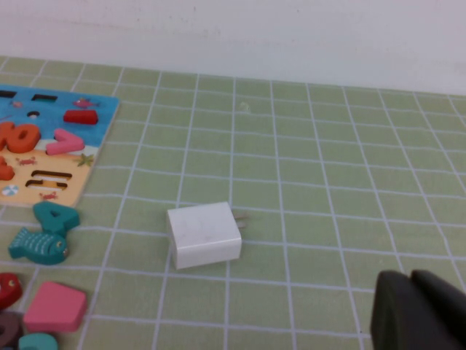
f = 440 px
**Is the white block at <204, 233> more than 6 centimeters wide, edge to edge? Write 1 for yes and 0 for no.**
0

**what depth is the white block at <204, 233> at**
29.4 centimeters

